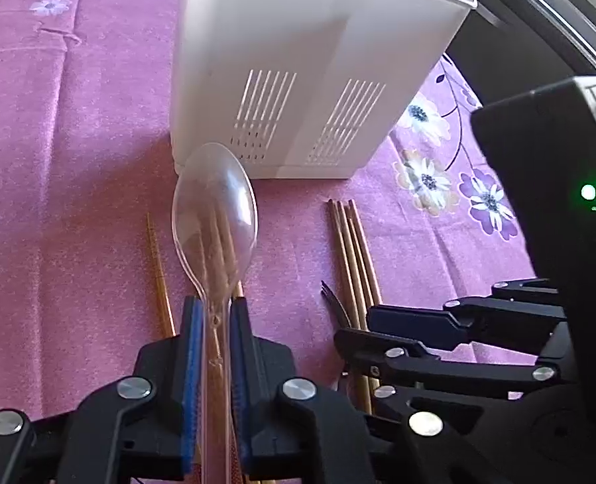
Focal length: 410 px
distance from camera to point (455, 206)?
32.5 centimetres

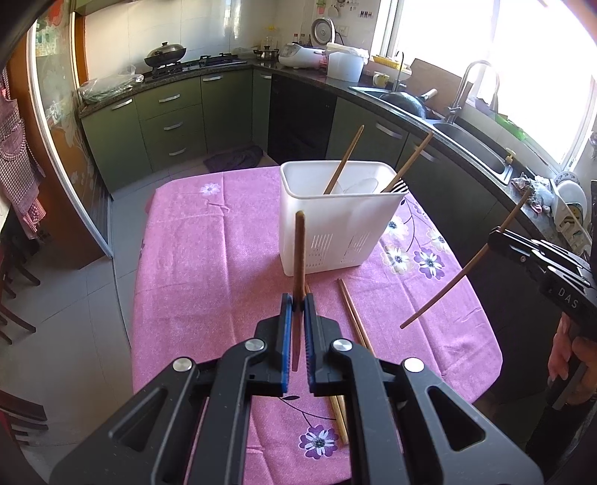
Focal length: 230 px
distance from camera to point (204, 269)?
33.1 centimetres

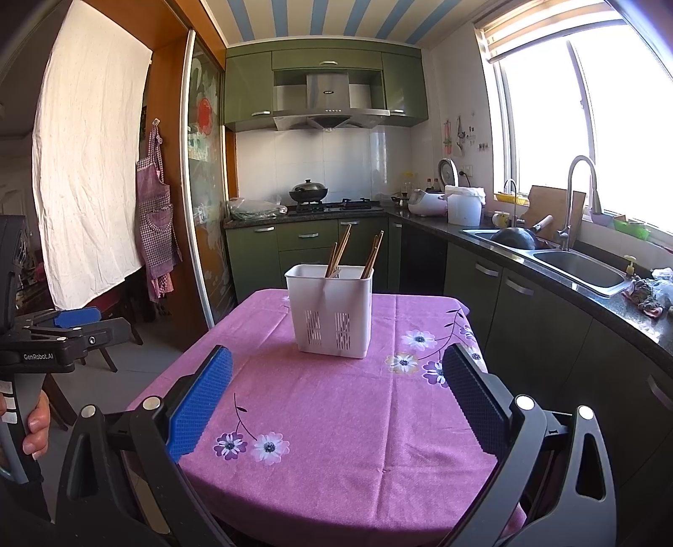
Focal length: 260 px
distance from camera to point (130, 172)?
102.7 centimetres

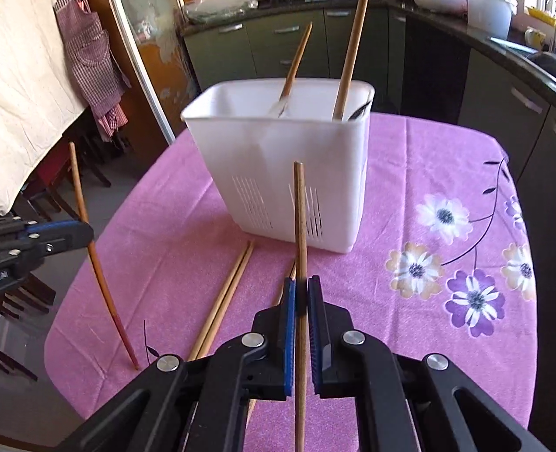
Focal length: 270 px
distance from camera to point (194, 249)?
31.4 centimetres

